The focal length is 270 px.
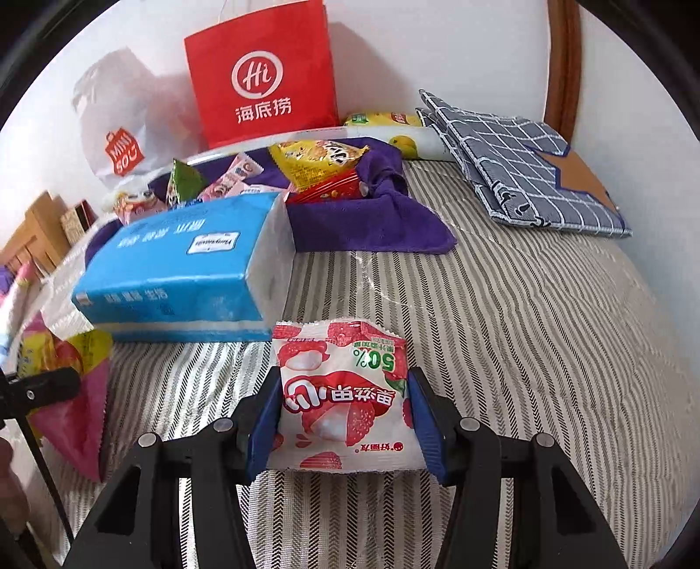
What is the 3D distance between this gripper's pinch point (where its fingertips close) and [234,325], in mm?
64

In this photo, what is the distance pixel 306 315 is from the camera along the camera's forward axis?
0.162 m

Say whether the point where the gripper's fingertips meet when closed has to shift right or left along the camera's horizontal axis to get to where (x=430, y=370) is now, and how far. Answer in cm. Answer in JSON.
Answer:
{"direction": "right", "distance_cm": 4.3}

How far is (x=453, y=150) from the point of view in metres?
0.285

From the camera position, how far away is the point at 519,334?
14.0cm

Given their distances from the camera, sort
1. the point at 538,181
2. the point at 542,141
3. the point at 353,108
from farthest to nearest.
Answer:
the point at 353,108, the point at 542,141, the point at 538,181

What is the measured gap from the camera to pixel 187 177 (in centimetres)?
25.9

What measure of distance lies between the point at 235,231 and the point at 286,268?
0.172ft

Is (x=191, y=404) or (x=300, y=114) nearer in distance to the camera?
(x=191, y=404)

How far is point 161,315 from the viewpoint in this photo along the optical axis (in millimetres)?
125

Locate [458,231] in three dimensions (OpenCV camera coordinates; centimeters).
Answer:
(9.8, -6.3, 21.2)

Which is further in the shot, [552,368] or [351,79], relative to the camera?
[351,79]

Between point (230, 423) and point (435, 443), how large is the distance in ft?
0.217

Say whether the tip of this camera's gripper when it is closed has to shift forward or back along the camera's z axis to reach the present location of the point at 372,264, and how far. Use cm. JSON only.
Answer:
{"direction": "forward", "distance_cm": 6.0}

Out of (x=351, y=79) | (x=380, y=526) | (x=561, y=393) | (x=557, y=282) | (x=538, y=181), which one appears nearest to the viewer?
(x=380, y=526)

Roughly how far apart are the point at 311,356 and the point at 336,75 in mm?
501

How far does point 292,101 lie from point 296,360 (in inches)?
15.26

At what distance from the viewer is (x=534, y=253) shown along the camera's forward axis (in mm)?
190

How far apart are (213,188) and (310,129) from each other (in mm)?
179

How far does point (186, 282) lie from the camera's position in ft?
0.357

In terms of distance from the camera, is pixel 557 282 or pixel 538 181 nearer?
pixel 557 282

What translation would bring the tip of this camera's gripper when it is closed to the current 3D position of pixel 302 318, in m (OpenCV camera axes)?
(-0.027, -0.028, 0.031)

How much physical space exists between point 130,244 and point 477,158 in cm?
31.5

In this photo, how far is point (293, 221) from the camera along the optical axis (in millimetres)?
184

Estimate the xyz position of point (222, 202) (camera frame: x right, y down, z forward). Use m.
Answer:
(-0.078, -0.065, 0.150)

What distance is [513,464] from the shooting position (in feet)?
0.198

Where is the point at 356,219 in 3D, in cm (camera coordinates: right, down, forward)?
(0.8, -5.9, 18.2)
